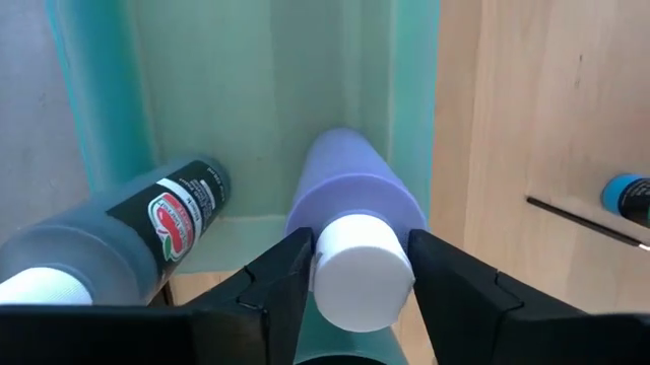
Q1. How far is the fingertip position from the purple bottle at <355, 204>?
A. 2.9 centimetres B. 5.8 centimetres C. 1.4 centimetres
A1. C. 1.4 centimetres

